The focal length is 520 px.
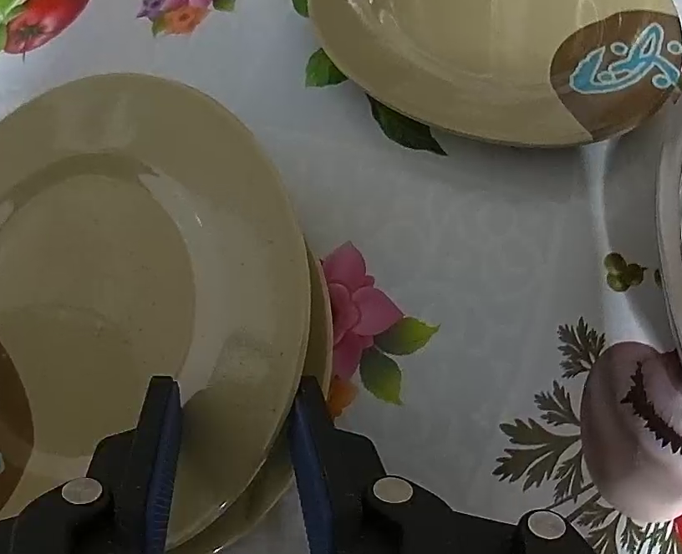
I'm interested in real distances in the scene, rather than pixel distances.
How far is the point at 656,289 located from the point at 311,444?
0.389ft

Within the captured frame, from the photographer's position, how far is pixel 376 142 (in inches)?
6.73

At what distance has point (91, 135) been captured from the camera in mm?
145

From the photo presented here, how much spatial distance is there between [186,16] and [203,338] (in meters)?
0.162

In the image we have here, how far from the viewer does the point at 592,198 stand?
6.05 inches

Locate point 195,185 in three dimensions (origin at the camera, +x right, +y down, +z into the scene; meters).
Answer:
(-0.040, -0.026, 0.139)

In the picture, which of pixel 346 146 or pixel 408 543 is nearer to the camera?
pixel 408 543

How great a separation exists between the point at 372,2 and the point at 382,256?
103 mm

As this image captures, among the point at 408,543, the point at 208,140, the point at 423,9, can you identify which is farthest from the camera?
the point at 423,9

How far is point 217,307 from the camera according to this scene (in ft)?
0.437

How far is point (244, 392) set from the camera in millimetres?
123

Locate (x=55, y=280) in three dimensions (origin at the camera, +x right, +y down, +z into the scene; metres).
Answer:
(-0.091, 0.002, 0.147)

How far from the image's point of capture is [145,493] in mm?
76

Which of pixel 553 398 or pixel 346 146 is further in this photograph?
pixel 346 146

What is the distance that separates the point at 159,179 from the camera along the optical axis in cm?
14.4

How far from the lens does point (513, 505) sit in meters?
0.127

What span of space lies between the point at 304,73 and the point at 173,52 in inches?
2.56

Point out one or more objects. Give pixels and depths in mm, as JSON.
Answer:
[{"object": "deeper beige dish", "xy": [477, 24], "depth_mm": 176}]
